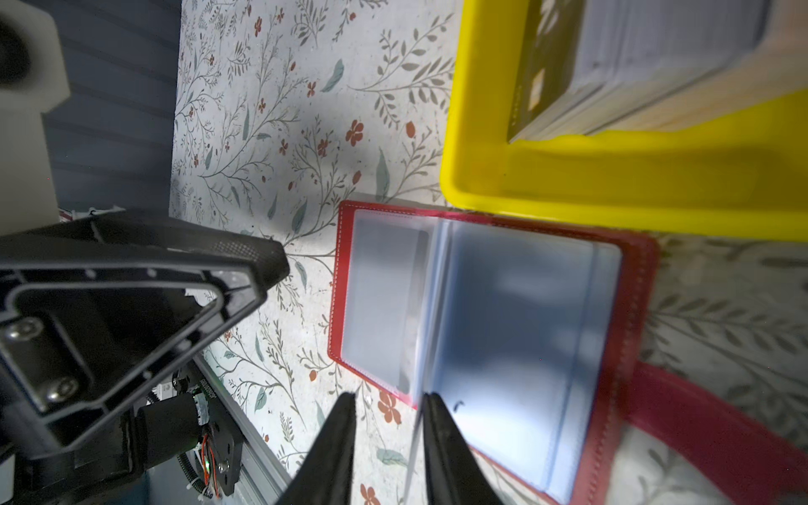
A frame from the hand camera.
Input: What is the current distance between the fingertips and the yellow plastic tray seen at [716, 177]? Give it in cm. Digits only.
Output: 12.5
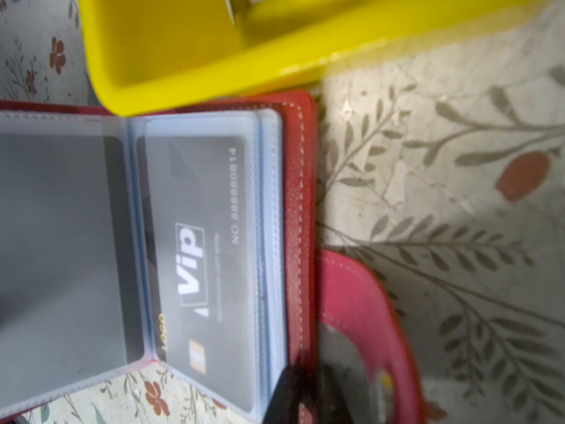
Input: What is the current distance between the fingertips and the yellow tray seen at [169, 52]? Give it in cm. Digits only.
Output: 9.6
